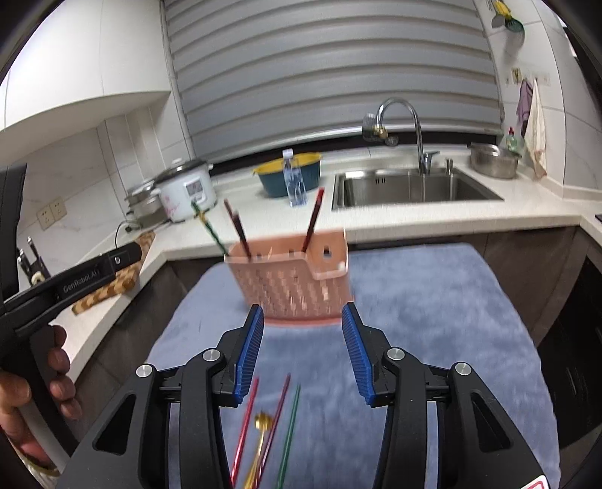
[request] I need the actual distance from point (139, 167) to point (270, 145), not the on-screen one. Use inches.
[reply] About 30.4 in.
[request] the depth at point (116, 166)? Use inches.
[reply] About 34.1 in.
[request] From point (305, 301), how far is point (215, 137)? Use inches.
[reply] About 42.1 in.
[request] Could you estimate how far point (160, 206) is from the camera? Use inches.
[reply] About 36.6 in.
